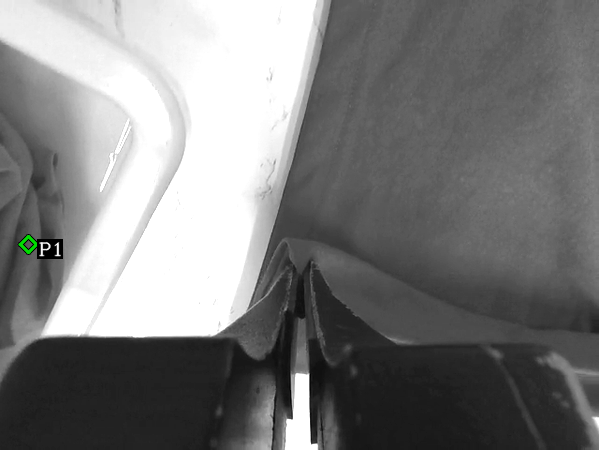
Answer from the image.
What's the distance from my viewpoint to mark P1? 12.2 cm
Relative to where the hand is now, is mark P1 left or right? left
